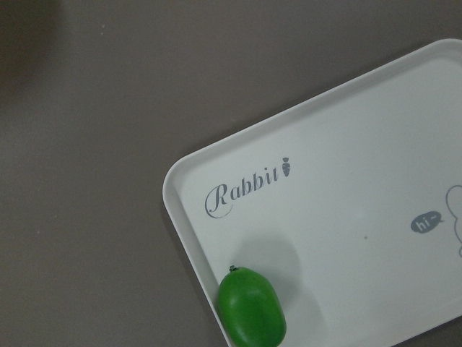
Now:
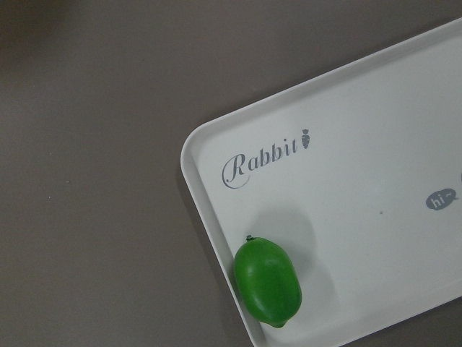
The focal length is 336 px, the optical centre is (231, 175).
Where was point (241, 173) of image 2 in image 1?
[224, 202]
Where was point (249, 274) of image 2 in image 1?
[231, 306]
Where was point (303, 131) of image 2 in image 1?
[283, 159]
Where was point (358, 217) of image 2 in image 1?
[342, 242]
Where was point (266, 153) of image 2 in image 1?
[248, 182]
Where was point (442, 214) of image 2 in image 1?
[428, 236]
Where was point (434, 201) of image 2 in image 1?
[419, 224]
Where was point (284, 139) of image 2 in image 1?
[265, 168]
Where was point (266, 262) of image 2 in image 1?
[248, 294]
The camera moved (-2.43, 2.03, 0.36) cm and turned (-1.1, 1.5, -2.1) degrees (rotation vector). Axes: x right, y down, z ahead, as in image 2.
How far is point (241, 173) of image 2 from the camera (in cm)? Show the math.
In image 1: (224, 202)
Lens distortion: small
Corrected for the turn = (224, 202) rotated by (1.1, -1.5, 2.1) degrees = (214, 195)
Parallax in x = 214 − 241 = -27 px
Pixels from centre = 214 − 231 = -17 px
Depth = (focal length × move right − pixels from centre × move ahead) / parallax = (336 × (-2.43) − (-17) × 0.36) / (-27) = (-816.48 − (-6.12)) / (-27) = -810.36 / (-27) = 30.0 cm
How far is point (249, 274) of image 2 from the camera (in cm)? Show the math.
In image 1: (231, 306)
Lens distortion: small
Corrected for the turn = (231, 306) rotated by (1.1, -1.5, 2.1) degrees = (218, 298)
Parallax in x = 218 − 249 = -31 px
Pixels from centre = 218 − 231 = -13 px
Depth = (focal length × move right − pixels from centre × move ahead) / parallax = (336 × (-2.43) − (-13) × 0.36) / (-31) = (-816.48 − (-4.68)) / (-31) = -811.8 / (-31) = 26.2 cm
